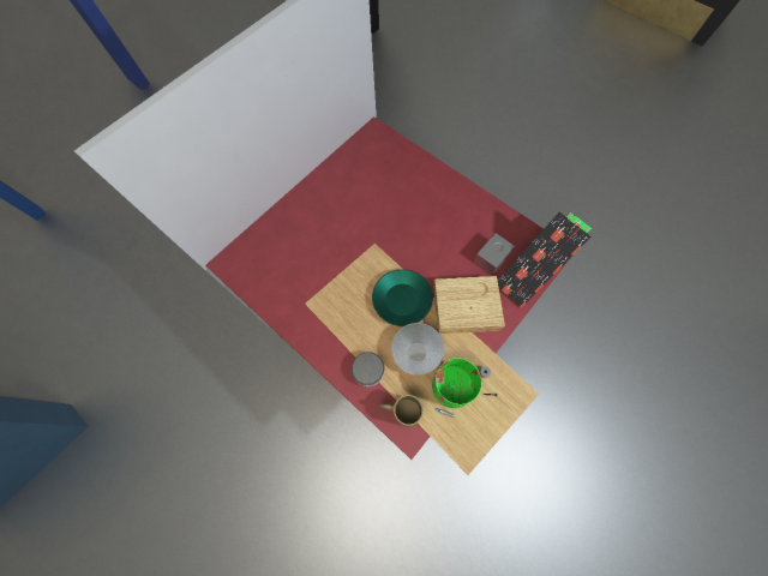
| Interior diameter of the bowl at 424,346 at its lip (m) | 0.13 |
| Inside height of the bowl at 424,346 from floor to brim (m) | 0.04 |
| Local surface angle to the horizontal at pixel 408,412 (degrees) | 0 |
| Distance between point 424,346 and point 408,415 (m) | 0.18 |
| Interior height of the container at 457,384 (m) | 0.10 |
